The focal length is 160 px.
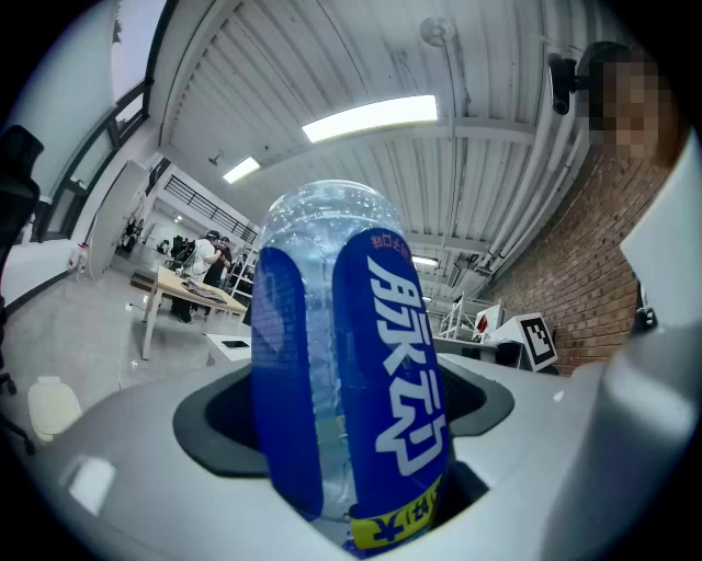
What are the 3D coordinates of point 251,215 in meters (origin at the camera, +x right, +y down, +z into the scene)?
(-2.932, -1.870, 4.382)

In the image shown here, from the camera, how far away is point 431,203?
2092 mm

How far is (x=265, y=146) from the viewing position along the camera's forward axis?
1.898m

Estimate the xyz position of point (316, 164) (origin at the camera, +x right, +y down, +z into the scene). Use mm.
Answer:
(-475, -1615, 2082)

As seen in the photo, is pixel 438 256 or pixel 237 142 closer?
pixel 237 142

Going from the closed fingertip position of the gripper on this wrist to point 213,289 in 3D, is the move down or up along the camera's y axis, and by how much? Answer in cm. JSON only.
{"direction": "down", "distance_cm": 9.6}

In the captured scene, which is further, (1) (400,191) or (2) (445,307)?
(2) (445,307)

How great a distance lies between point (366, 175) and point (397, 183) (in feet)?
1.399

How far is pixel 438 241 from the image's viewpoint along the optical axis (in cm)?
266.5

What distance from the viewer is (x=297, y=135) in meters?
1.647

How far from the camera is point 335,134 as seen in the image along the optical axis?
1.228 metres

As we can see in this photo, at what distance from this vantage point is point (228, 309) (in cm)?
151.1

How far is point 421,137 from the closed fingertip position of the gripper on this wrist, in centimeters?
176.0

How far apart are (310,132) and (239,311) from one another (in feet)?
6.544

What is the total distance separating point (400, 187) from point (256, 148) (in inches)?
88.99

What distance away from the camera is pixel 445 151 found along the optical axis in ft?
4.328

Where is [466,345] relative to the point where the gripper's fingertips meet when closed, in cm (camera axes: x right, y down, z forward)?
(10.1, 1.0, 2.0)

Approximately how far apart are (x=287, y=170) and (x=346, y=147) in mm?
1303

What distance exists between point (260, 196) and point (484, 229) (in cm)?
442.4

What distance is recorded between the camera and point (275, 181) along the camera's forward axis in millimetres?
2673

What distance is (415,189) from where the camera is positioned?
1.979 meters

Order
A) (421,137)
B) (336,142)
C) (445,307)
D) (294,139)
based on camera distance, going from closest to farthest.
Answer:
(421,137) → (336,142) → (294,139) → (445,307)

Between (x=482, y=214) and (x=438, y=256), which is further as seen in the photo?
(x=438, y=256)

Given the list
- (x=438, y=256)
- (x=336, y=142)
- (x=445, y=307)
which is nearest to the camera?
(x=336, y=142)

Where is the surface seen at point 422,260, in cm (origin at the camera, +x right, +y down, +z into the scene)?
(137.5, -32.7, 296.5)

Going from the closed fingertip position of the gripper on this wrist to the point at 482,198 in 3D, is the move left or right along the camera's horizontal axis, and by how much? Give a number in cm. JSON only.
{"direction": "right", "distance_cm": 162.2}

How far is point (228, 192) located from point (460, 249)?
5.273 metres
